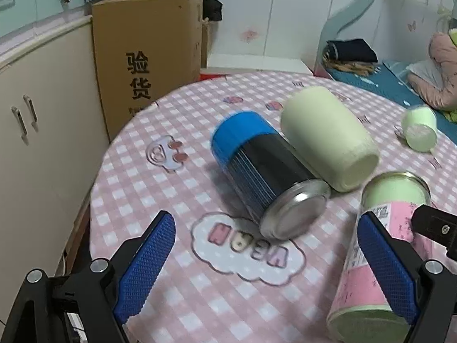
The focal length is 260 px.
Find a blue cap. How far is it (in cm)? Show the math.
Position in the image: (240, 127)
Edges: (212, 152), (263, 118)
Size in the image = √((263 - 212)² + (152 - 118)²) = 61 px
Real size ≈ 5.7 cm
Distance = focal length × real size / size in the image = 260 × 5.7 / 61 = 24.3 cm
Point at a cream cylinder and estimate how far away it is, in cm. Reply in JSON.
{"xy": [332, 142], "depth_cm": 23.8}
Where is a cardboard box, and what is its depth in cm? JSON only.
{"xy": [147, 39], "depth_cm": 88.3}
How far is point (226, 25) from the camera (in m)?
1.55
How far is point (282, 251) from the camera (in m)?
0.20
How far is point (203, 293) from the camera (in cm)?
15.9
